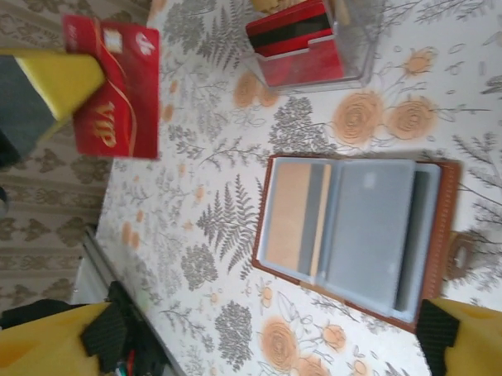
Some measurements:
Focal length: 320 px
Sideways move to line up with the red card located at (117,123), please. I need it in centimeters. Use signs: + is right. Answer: -9.8
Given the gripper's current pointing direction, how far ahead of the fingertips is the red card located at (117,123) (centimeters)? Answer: 14.1
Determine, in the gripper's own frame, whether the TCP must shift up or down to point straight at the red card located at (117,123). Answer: up
